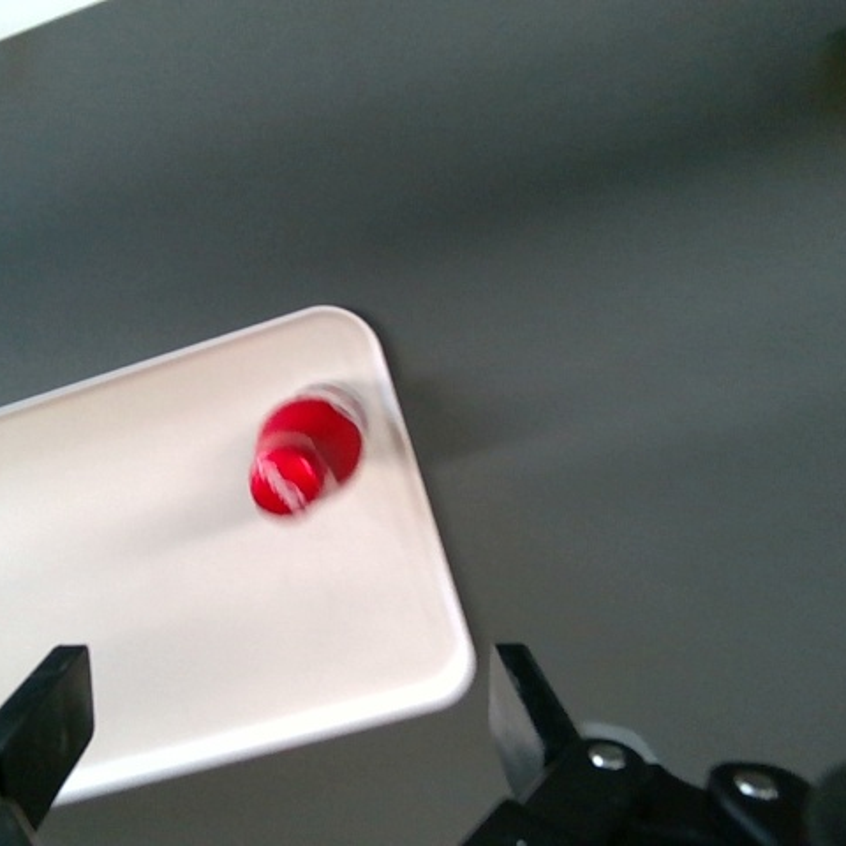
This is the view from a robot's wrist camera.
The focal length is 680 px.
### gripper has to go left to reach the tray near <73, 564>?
Yes.

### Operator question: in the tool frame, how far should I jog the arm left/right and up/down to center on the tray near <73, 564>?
15.8 cm to the left, 7.5 cm down.

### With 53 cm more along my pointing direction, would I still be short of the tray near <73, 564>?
No.

